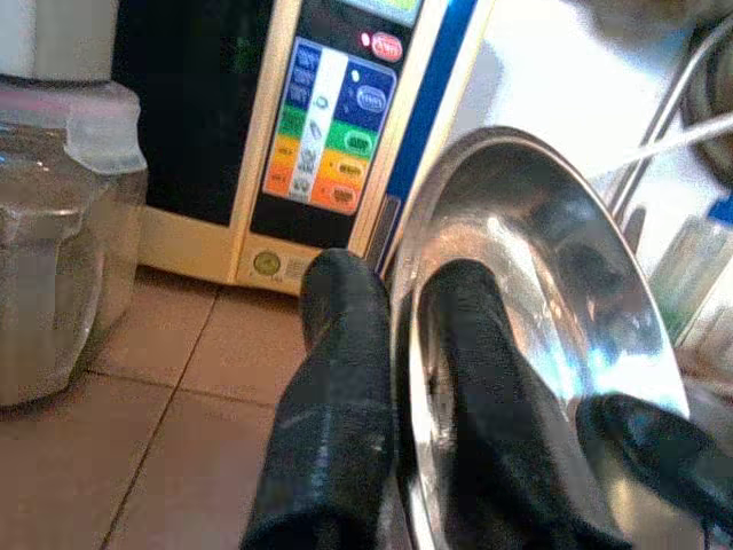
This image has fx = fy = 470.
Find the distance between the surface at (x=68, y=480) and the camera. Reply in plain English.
From the lens, the surface at (x=68, y=480) is about 19.7 cm away.

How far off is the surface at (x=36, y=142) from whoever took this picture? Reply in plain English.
The surface at (x=36, y=142) sits 17.5 cm from the camera.

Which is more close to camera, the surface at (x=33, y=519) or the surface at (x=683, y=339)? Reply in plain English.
Of the two, the surface at (x=33, y=519) and the surface at (x=683, y=339), the one nearest the camera is the surface at (x=33, y=519).

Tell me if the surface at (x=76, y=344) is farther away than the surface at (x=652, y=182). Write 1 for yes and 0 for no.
0

